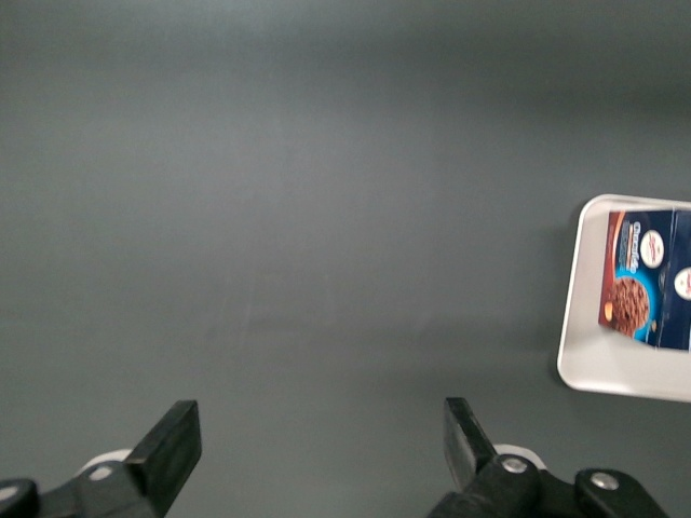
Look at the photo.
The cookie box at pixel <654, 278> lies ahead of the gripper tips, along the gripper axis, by 262 millimeters.
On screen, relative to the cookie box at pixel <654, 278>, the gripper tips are lower.
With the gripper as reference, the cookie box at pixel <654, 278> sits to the right.
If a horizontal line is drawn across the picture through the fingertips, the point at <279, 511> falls below it.
